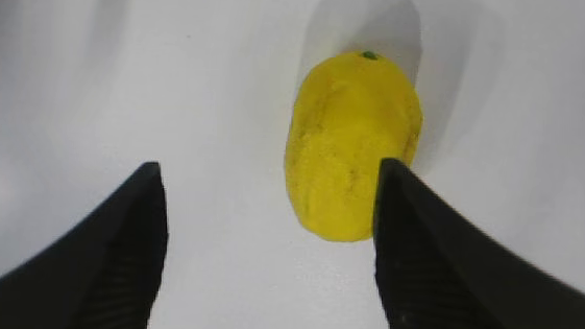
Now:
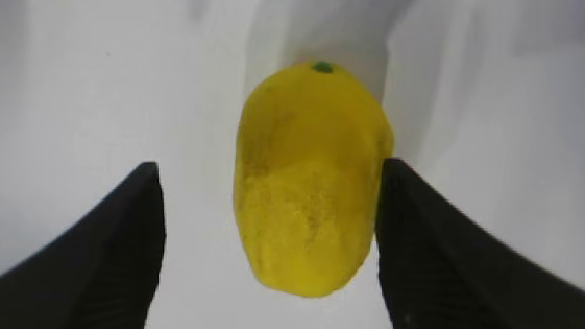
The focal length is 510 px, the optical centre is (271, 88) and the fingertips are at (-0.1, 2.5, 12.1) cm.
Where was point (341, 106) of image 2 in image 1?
[382, 84]
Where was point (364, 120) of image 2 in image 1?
[400, 98]
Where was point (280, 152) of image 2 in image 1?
[331, 117]
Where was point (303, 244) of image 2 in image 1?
[344, 193]
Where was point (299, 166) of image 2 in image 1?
[346, 129]
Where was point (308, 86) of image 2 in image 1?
[355, 68]
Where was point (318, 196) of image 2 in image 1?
[359, 154]
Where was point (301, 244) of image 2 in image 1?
[342, 193]
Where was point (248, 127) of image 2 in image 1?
[305, 97]
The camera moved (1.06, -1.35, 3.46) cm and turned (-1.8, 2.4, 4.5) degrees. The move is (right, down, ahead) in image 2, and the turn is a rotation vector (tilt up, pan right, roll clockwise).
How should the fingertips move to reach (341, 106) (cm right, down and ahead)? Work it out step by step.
Same point in image 1: (382, 84)
Lens distortion: small
Corrected for the turn = (382, 84) rotated by (1.8, -2.4, -4.5) degrees = (359, 60)
Shift in y = 60 - 106 = -46 px
Pixels from centre = 60 - 88 = -28 px
Depth = (focal length * move down - pixels from centre * move ahead) / shift = (510 * (-1.35) - (-28) * 3.46) / (-46) = (-688.5 - (-96.88)) / (-46) = -591.62 / (-46) = 12.9 cm
Right of the camera = (x - centre x) * depth / focal length = (341 - 271) * 12.9 / 510 = 1.8 cm
Down from the camera = (y - centre y) * depth / focal length = (106 - 88) * 12.9 / 510 = 0.5 cm
From the fingertips = (right, down, depth) - fingertips = (1.8, 0.5, 12.9) - (-0.1, 2.5, 12.1) = (1.9, -2.0, 0.8) cm
Is that point where the fingertips would close? maybe
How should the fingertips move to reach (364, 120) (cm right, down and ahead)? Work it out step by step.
Same point in image 1: (400, 98)
Lens distortion: small
Corrected for the turn = (400, 98) rotated by (1.8, -2.4, -4.5) degrees = (377, 73)
Shift in y = 73 - 120 = -47 px
Pixels from centre = 73 - 88 = -15 px
Depth = (focal length * move down - pixels from centre * move ahead) / shift = (510 * (-1.35) - (-15) * 3.46) / (-47) = (-688.5 - (-51.9)) / (-47) = -636.6 / (-47) = 13.5 cm
Right of the camera = (x - centre x) * depth / focal length = (364 - 271) * 13.5 / 510 = 2.5 cm
Down from the camera = (y - centre y) * depth / focal length = (120 - 88) * 13.5 / 510 = 0.8 cm
From the fingertips = (right, down, depth) - fingertips = (2.5, 0.8, 13.5) - (-0.1, 2.5, 12.1) = (2.6, -1.7, 1.4) cm
Is that point where the fingertips would close? no
